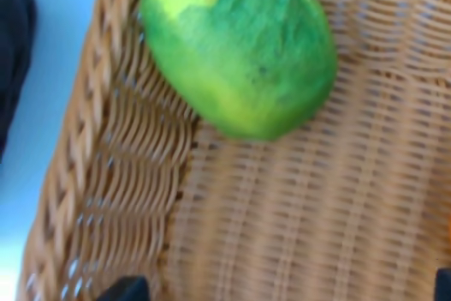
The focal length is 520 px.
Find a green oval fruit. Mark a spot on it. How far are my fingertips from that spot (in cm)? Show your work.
Where the fingertips would meet: pixel (286, 295), depth ≈ 12.0 cm
Green oval fruit: pixel (240, 48), depth ≈ 16.6 cm
Forward = object depth - fingertip depth = 16.6 - 12.0 = 4.6 cm
Right of the fingertips ≈ -1.3 cm
Down from the fingertips ≈ -6.7 cm
Straight-line distance = √(forward² + right² + down²) = √(4.6² + (-1.3)² + (-6.7)²) = 8.2 cm
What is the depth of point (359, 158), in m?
0.225
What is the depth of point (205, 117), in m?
0.189
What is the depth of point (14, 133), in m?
0.246
